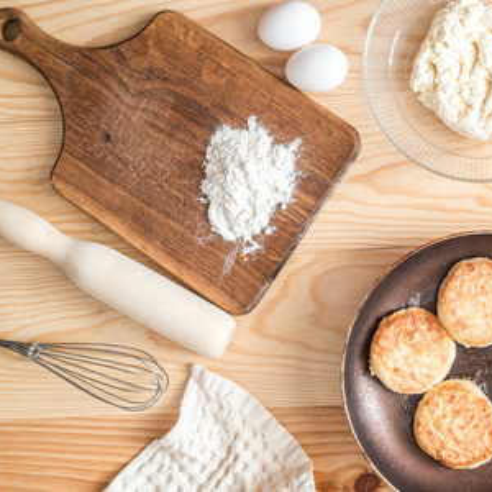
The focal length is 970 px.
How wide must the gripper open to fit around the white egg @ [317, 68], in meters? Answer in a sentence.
Width-wise, the white egg @ [317, 68] comes in at 0.042 meters.

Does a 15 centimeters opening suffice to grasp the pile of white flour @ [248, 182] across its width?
yes

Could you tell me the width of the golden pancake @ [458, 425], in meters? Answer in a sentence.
The span of the golden pancake @ [458, 425] from edge to edge is 0.082 meters.

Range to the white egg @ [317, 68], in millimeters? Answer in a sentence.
Seen from the camera, the white egg @ [317, 68] lies at a depth of 865 millimeters.

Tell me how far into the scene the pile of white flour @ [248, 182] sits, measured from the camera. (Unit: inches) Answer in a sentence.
Looking through the camera, the pile of white flour @ [248, 182] is about 34.4 inches away.

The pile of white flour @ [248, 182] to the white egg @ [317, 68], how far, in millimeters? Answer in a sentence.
A string stretched from the pile of white flour @ [248, 182] to the white egg @ [317, 68] would measure 120 millimeters.

